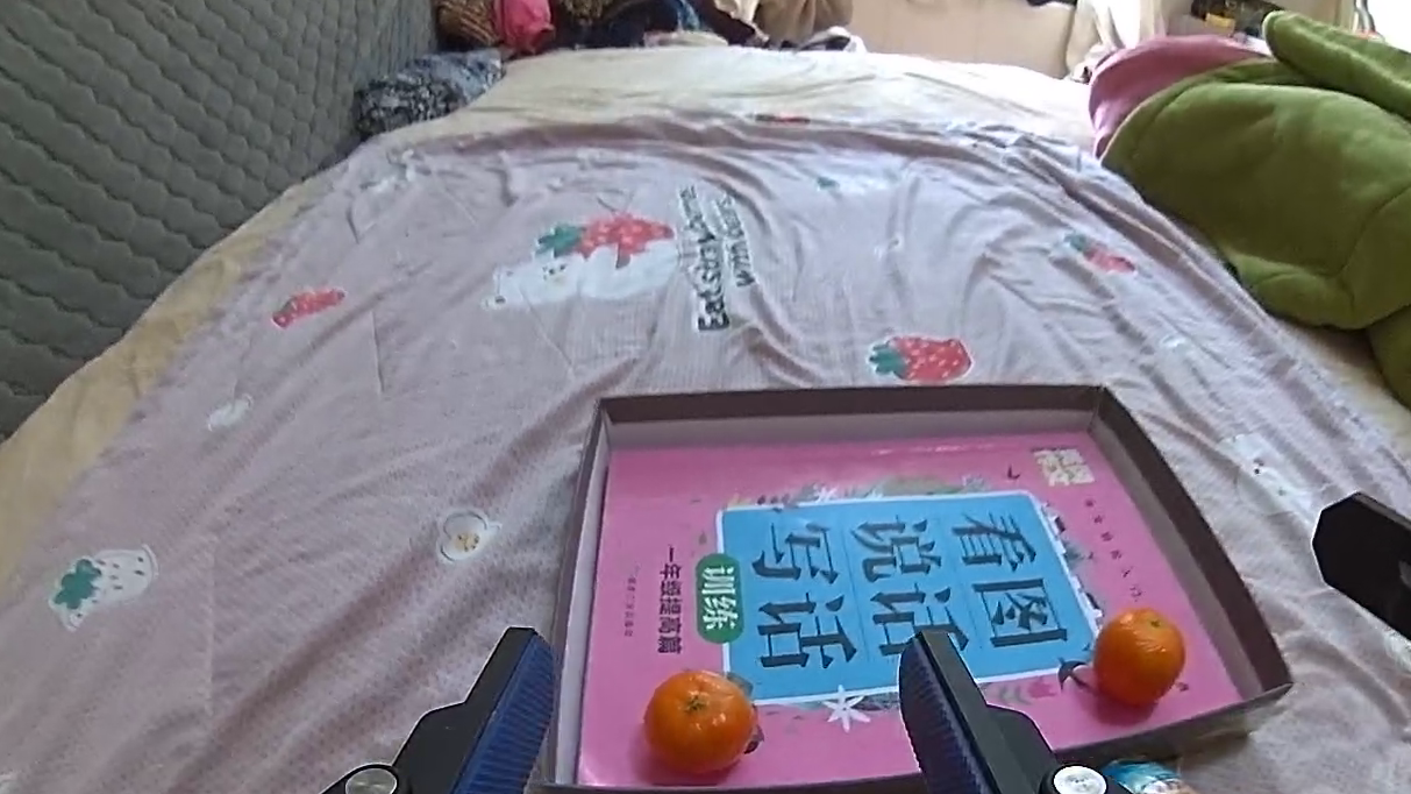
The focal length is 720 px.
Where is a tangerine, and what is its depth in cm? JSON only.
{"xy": [696, 722], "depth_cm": 23.5}
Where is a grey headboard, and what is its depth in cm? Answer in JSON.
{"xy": [230, 33], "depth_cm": 69.6}
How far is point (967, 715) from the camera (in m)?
0.091
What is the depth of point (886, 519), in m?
0.349
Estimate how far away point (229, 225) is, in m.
0.739
